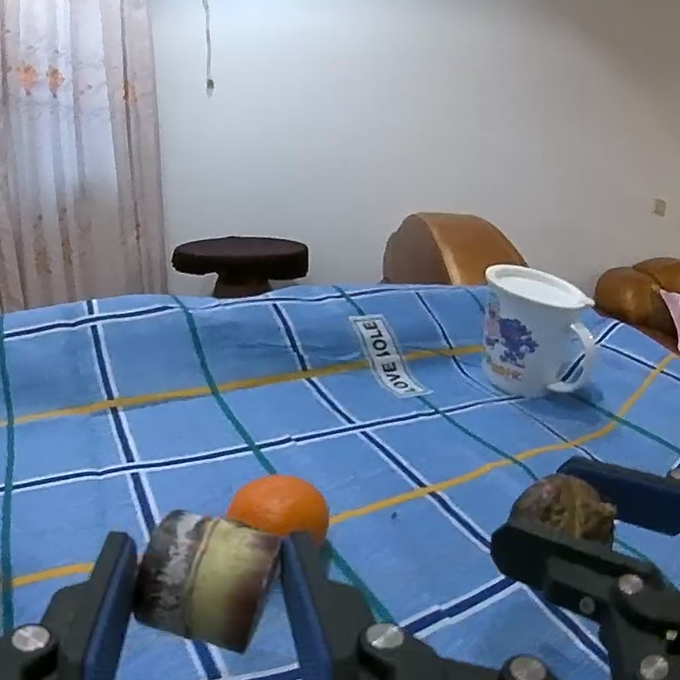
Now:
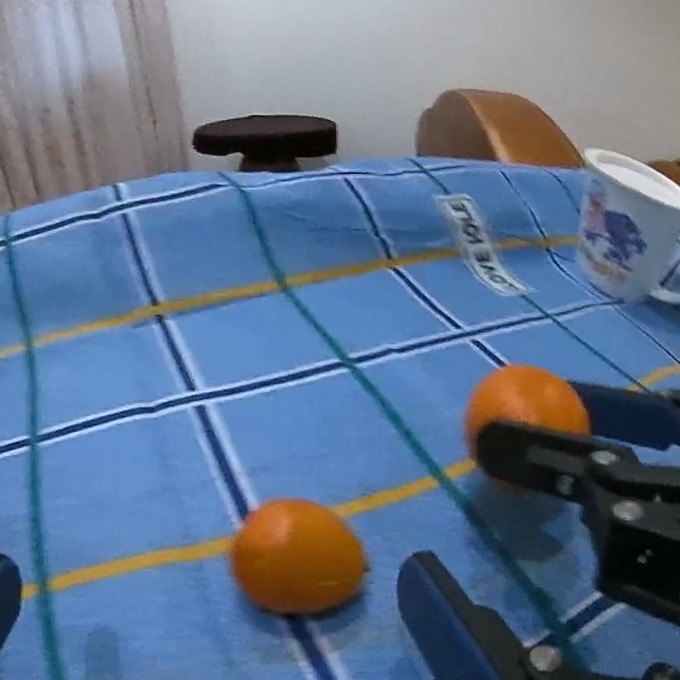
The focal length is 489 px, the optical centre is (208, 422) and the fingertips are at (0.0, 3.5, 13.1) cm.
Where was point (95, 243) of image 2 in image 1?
[68, 346]
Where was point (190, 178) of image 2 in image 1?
[148, 299]
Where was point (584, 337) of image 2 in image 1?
[469, 426]
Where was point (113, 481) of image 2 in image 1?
[62, 519]
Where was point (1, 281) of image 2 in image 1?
out of view
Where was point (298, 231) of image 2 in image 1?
[229, 347]
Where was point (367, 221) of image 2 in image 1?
[288, 339]
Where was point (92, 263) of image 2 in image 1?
[64, 362]
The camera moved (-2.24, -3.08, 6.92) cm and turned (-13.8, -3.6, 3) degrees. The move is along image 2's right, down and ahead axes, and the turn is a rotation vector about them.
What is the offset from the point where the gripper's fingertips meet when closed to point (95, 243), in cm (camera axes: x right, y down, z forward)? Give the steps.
Same point in image 1: (68, 346)
Lens distortion: too large to triangulate
Depth: about 28.2 cm
Right of the camera: about -7.0 cm
Down from the camera: about -11.1 cm
From the fingertips = (right, down, depth) - fingertips = (-7.0, -11.1, 28.2) - (0.0, 3.5, 13.1) = (-7.0, -14.6, 15.1) cm
Is that point where the fingertips would close? no
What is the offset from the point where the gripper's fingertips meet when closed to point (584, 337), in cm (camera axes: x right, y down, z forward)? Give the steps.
Same point in image 1: (469, 426)
Lens distortion: too large to triangulate
Depth: about 23.0 cm
Right of the camera: about 23.0 cm
Down from the camera: about -5.2 cm
From the fingertips = (right, down, depth) - fingertips = (23.0, -5.2, 23.0) - (0.0, 3.5, 13.1) = (23.0, -8.7, 9.9) cm
Is that point where the fingertips would close? no
